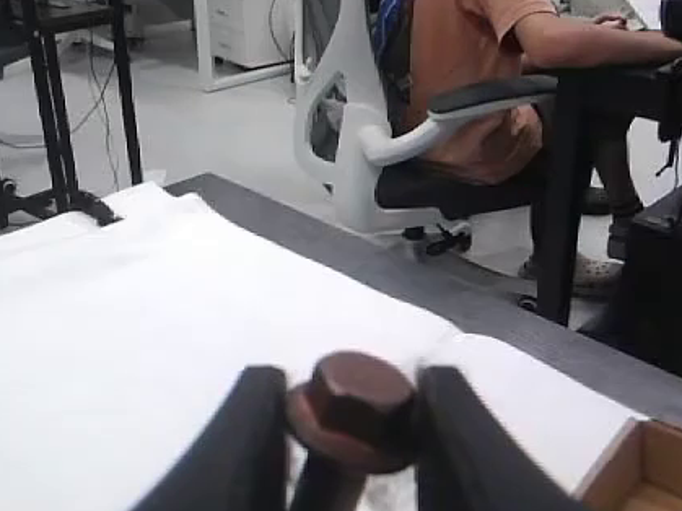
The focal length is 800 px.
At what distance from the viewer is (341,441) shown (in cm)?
11.1

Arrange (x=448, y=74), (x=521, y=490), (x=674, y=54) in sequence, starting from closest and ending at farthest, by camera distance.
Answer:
1. (x=521, y=490)
2. (x=674, y=54)
3. (x=448, y=74)

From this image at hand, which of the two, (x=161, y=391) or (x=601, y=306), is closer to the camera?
(x=161, y=391)

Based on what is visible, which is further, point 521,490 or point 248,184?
point 248,184

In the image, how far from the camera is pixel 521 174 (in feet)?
5.477

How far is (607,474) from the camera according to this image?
431 mm

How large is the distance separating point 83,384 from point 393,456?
48.1 cm

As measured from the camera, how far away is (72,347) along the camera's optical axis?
59.1 centimetres

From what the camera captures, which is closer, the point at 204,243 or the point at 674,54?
the point at 204,243

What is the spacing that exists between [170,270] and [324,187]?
1122 millimetres

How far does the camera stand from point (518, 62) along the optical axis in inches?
58.10

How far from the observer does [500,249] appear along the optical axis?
85.55 inches

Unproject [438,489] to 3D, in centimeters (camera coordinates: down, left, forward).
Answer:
(2.9, -1.2, 10.0)

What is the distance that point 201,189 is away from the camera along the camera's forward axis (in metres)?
0.858

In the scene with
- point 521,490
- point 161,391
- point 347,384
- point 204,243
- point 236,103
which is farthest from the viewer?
point 236,103

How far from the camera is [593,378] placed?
0.562m

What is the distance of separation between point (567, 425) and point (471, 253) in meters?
1.649

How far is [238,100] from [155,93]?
1.305 feet

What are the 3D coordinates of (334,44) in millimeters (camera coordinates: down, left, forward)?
(-420, 13, 1566)

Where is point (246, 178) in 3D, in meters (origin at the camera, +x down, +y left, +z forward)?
(-0.270, 0.329, 2.765)

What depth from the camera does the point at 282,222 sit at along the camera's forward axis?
787 millimetres

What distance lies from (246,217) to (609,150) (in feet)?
4.264

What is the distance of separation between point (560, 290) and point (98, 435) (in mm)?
1191
